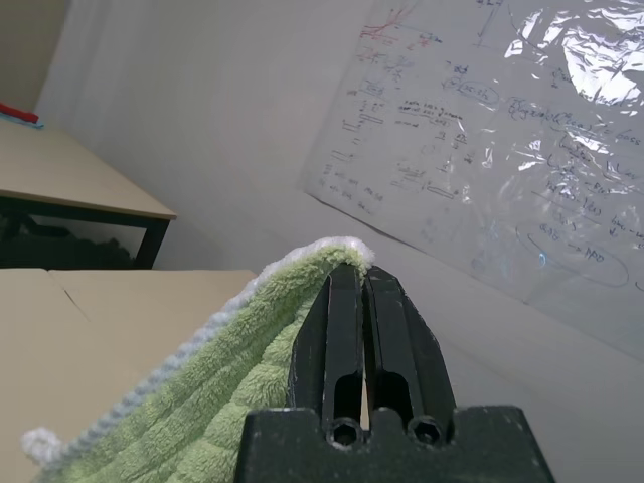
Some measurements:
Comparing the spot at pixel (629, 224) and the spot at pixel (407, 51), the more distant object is the spot at pixel (407, 51).
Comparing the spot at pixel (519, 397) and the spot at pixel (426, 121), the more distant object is the spot at pixel (426, 121).
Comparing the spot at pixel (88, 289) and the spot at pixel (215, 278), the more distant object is the spot at pixel (215, 278).
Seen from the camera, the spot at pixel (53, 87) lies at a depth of 201.6 cm.
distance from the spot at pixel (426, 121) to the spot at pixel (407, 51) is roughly 22.7 cm
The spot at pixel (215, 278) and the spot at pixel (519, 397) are 83.1 cm apart.
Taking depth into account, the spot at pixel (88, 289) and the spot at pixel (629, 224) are 114.4 cm apart.
